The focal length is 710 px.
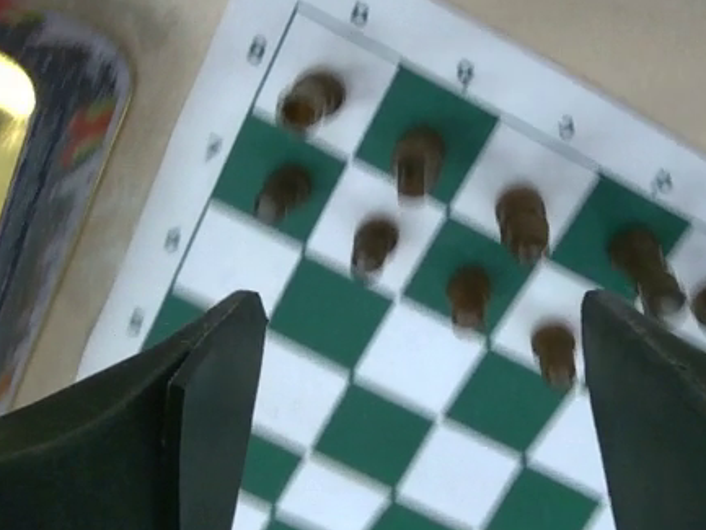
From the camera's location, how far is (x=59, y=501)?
0.072 meters

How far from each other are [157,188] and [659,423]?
0.644 ft

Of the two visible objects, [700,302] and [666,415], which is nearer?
[666,415]

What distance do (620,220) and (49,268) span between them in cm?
19.5

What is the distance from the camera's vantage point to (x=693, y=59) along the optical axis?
207 mm

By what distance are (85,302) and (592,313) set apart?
201mm

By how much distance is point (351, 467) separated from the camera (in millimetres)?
283

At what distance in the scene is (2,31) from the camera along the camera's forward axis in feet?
0.641

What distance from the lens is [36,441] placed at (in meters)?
0.076

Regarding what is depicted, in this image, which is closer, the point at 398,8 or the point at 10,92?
the point at 398,8

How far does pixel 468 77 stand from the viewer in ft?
0.723

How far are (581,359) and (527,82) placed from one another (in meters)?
0.100

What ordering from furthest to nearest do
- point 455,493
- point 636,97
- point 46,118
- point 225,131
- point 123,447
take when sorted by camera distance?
1. point 455,493
2. point 225,131
3. point 636,97
4. point 46,118
5. point 123,447

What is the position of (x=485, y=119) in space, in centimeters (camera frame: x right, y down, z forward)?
(4.3, -4.7, 22.5)

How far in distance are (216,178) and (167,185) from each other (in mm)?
18

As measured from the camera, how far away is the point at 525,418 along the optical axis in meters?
0.263

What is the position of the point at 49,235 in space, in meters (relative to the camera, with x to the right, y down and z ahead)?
(-0.097, -0.010, 0.239)

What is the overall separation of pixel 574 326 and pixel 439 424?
2.53 inches

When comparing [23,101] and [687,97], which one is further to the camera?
[23,101]

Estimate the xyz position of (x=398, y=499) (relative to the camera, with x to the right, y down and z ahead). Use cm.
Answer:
(1.9, 9.3, 28.6)

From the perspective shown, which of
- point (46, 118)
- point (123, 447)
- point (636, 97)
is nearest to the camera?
point (123, 447)

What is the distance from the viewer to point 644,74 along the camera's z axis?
0.211 meters

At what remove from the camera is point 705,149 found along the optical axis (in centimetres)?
21.7
